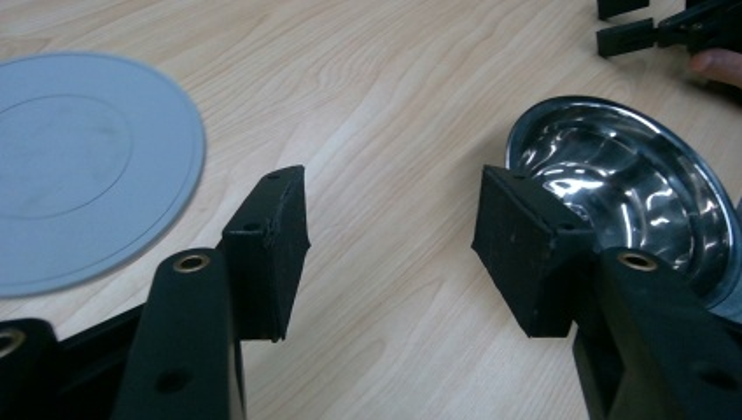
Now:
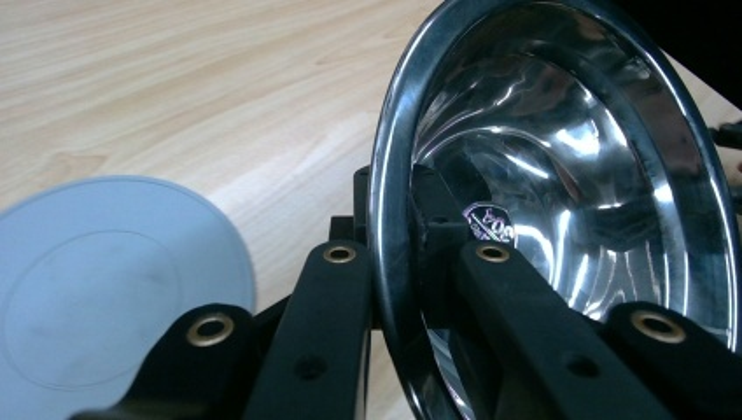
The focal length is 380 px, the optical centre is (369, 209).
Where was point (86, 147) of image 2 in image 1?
[29, 32]
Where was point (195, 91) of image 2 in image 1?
out of view
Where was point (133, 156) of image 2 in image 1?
[78, 39]
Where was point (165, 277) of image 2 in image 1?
[115, 131]
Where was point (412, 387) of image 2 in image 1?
on the gripper
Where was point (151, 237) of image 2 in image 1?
[99, 100]
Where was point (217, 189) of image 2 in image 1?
[163, 63]
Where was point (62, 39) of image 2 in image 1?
out of view
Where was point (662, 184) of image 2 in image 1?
out of view
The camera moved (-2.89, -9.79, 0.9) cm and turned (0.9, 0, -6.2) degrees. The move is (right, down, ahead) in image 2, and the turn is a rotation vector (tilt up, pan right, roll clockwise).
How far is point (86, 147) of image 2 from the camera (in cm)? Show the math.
In image 1: (29, 32)
Lens distortion: small
Without the rotation = (29, 32) rotated by (-0.9, 0, 6.2) degrees = (52, 4)
Parallax in y = 4 - 147 = -143 px
Pixels from centre = 4 - 209 = -205 px
Depth = (focal length · move down - pixels from centre · move ahead) / parallax = (380 · (-9.79) - (-205) · 0.9) / (-143) = (-3720.2 - (-184.5)) / (-143) = -3535.7 / (-143) = 24.7 cm
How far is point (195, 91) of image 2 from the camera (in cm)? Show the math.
In image 1: out of view, so can't triangulate
Depth ≈ 28.3 cm
